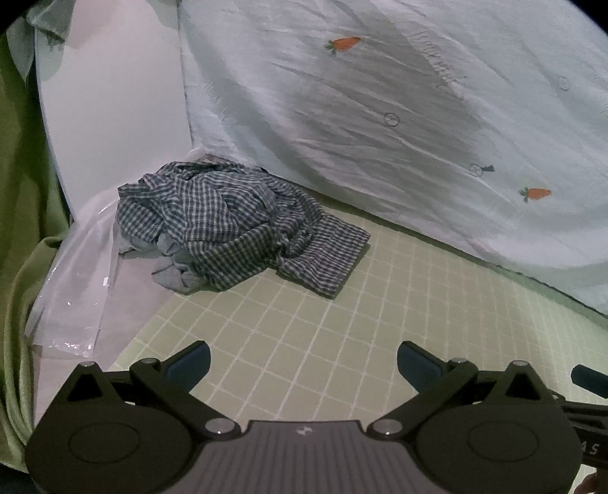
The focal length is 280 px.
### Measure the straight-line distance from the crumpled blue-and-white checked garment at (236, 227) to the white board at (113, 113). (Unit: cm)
47.4 cm

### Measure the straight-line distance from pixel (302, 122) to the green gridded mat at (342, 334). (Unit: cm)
47.1 cm

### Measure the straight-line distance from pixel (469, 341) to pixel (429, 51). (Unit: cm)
50.0 cm

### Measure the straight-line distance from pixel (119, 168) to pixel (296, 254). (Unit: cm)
48.7 cm

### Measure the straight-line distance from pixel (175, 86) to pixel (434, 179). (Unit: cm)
71.8 cm

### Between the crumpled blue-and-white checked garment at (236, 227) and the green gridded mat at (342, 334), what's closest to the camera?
the green gridded mat

